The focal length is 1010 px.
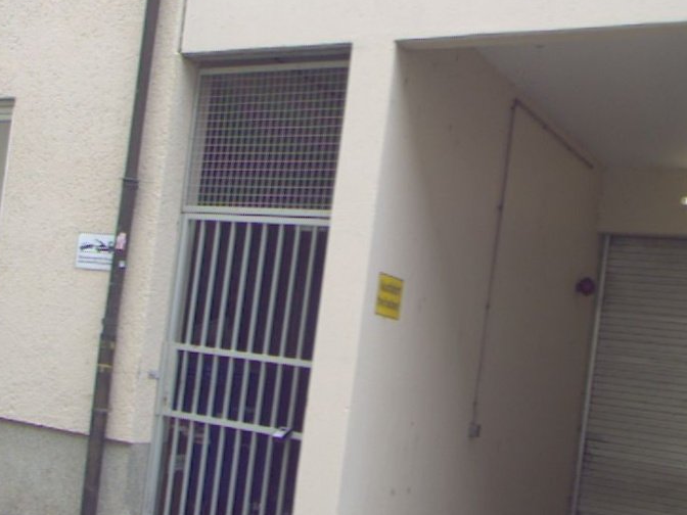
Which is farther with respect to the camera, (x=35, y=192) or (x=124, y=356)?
(x=35, y=192)

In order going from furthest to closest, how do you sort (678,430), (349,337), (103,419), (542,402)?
(678,430), (542,402), (103,419), (349,337)

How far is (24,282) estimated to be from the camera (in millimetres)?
7369

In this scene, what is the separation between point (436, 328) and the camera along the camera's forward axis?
679cm

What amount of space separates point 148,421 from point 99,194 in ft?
5.14

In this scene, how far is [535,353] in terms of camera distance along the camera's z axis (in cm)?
854

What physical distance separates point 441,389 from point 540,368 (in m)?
2.02

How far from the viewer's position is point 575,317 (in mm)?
9430

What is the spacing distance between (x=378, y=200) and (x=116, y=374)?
2.16m

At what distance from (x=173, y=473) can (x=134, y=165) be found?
2020 millimetres

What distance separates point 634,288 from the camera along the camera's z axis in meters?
9.89

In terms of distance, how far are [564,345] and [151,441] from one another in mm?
4189

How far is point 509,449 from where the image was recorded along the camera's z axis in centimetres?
819

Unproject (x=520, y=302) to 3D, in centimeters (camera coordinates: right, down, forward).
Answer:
(142, 36, 819)

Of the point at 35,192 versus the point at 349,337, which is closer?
the point at 349,337

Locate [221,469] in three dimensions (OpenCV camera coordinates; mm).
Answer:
(-973, 1618, 7863)

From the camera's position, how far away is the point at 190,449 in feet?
24.0

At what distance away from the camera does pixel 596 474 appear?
975 cm

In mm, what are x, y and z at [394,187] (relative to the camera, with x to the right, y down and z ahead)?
(297, -394, 6162)

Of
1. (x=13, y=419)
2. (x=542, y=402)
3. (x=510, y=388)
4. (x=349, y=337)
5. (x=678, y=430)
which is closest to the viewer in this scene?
(x=349, y=337)

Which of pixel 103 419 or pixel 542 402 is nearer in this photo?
pixel 103 419

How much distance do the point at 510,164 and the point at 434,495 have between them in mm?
2465

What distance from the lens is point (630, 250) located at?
32.7 ft
